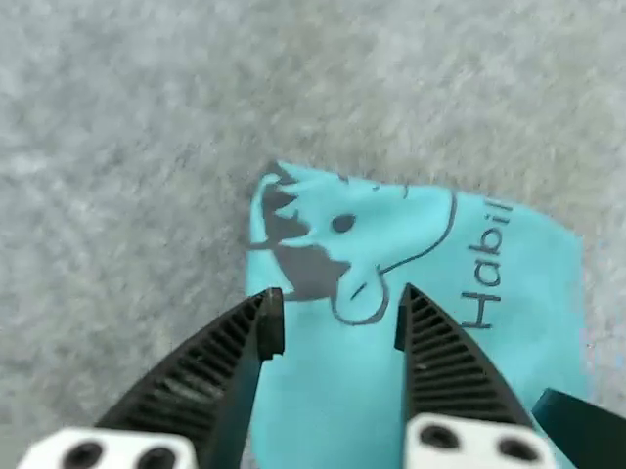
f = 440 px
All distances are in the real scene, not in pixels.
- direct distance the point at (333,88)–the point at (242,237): 8 cm
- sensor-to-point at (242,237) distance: 18 cm
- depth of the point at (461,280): 20 cm
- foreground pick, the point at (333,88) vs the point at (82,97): the point at (82,97)
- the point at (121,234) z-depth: 17 cm
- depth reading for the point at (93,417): 16 cm
